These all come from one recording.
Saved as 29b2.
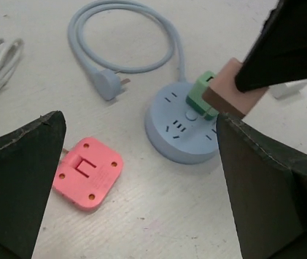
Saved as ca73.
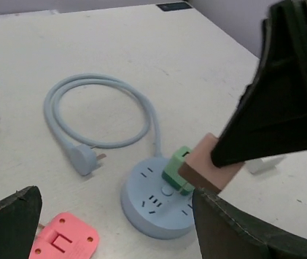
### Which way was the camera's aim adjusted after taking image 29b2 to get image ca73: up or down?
up

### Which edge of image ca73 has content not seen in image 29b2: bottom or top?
top

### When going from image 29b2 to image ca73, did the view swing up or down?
up

